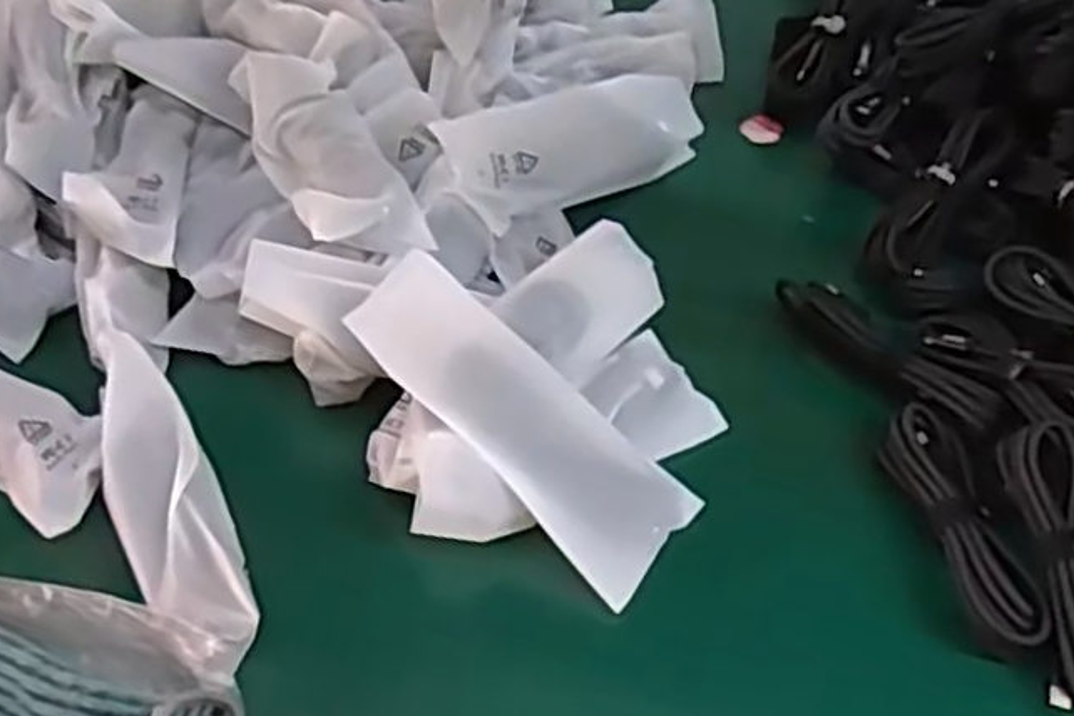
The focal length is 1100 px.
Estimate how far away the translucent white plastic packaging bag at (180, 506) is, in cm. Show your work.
Endpoints: (105, 336), (237, 671)
Real size: about 14.3 cm
Size in pixels = sqrt((237 - 105)^2 + (671 - 336)^2) = 360 px
Depth = focal length * real size / size in pixels = 1100 * 14.3 / 360 = 43.7 cm
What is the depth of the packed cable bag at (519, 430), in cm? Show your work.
Endpoints: (389, 274), (656, 557)
Real size: about 15.9 cm
Size in pixels = sqrt((656 - 389)^2 + (557 - 274)^2) = 389 px
Depth = focal length * real size / size in pixels = 1100 * 15.9 / 389 = 45.0 cm
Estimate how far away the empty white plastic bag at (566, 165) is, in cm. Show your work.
Endpoints: (454, 183), (689, 99)
Real size: about 12.9 cm
Size in pixels = sqrt((689 - 454)^2 + (183 - 99)^2) = 250 px
Depth = focal length * real size / size in pixels = 1100 * 12.9 / 250 = 56.8 cm
